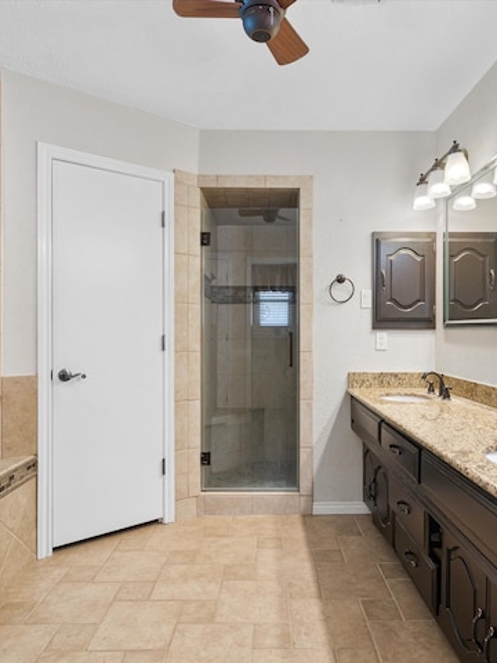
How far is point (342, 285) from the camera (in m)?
2.71
